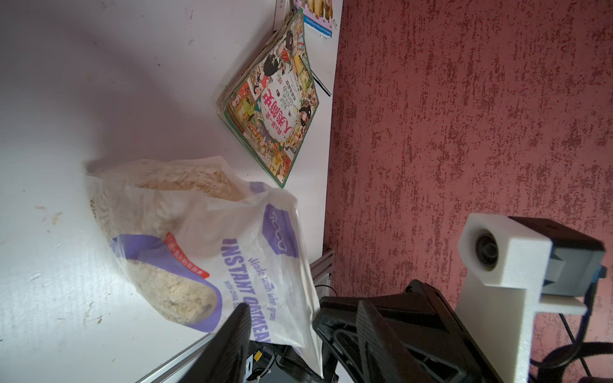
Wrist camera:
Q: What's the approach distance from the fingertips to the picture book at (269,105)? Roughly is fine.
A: 0.32 m
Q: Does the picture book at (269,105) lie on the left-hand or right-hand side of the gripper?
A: Left
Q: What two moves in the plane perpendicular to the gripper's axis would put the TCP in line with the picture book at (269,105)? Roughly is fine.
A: Left by 0.06 m and up by 0.04 m
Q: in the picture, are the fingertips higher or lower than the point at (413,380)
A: Higher
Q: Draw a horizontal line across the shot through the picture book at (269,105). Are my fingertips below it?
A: Yes
